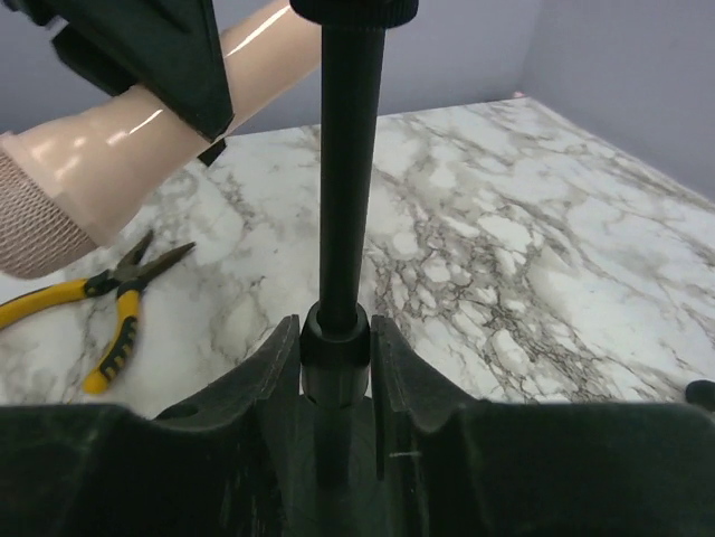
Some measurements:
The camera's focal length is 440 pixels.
How far away from the fingertips is the beige toy microphone at 78,173? Reply in plain English.
The straight-line distance between the gripper tips and the beige toy microphone at 78,173 is 10.3 centimeters.
